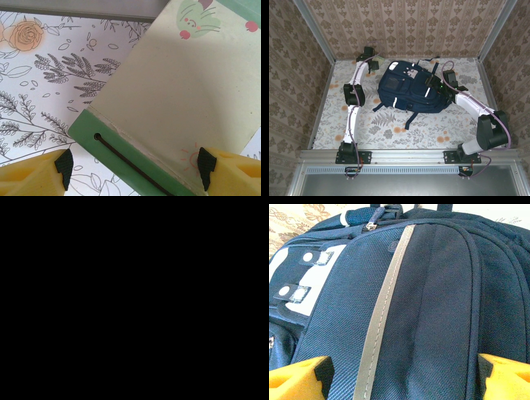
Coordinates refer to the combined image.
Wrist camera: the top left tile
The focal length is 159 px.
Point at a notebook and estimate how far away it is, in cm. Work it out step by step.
Position in the image: (163, 93)
Endpoints: (135, 46), (251, 138)
Span in the image = sqrt((251 - 135)**2 + (138 - 46)**2) = 148 px
Real span ~ 9.8 cm
Distance = focal length * real span / span in the image = 159 * 9.8 / 148 = 10.5 cm
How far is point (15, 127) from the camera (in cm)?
12.1
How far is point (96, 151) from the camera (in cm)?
9.6
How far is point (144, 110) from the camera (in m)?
0.106
